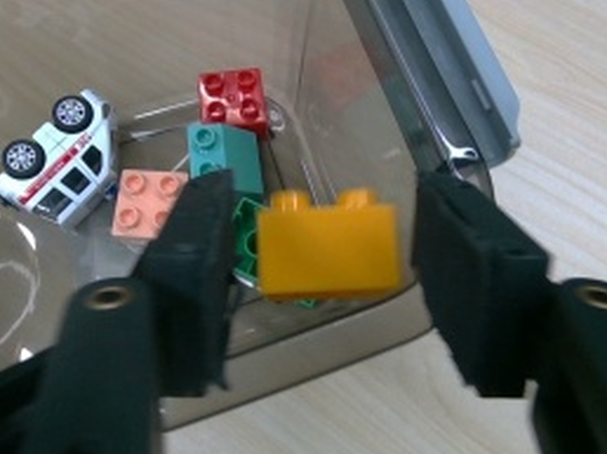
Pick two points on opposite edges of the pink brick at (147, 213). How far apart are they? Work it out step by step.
Real size ≈ 3.1 cm
Edge pixels: (143, 238), (154, 171)
Apparent size = √((154 − 143)² + (238 − 171)²) = 68 px
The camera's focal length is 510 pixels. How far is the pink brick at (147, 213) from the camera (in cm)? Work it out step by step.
Depth = focal length × real size / apparent size = 510 × 3.1 / 68 = 23.2 cm
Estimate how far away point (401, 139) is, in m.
0.148
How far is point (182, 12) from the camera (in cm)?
29.0
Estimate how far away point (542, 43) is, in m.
0.291
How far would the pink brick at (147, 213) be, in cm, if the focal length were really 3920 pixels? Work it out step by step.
Depth = focal length × real size / apparent size = 3920 × 3.1 / 68 = 178.7 cm
